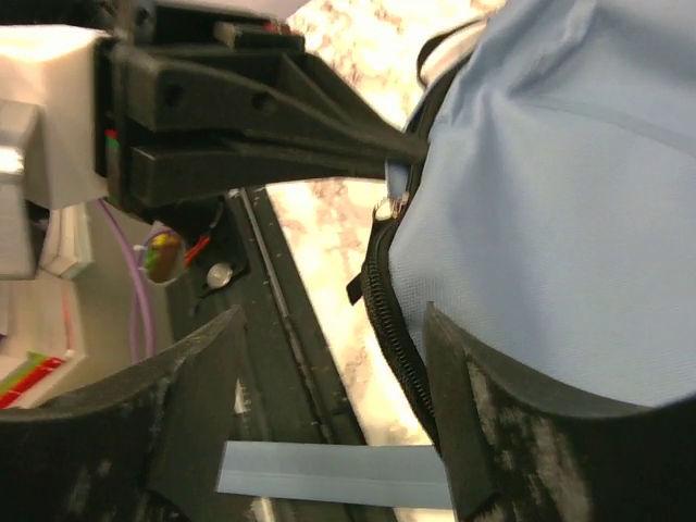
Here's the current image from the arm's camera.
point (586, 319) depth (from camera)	6 inches
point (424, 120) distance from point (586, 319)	4 inches
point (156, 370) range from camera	4 inches
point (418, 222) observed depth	6 inches
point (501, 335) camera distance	6 inches
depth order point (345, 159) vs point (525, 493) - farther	point (345, 159)
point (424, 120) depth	8 inches
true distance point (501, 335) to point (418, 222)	2 inches
